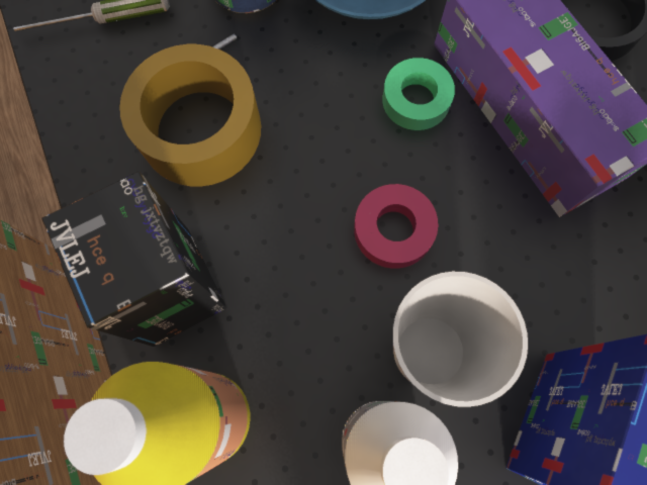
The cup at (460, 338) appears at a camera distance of 17 in.
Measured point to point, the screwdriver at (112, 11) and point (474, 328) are 17 in apart.
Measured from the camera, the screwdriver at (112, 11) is 20 in away.
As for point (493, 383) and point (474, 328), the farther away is point (474, 328).
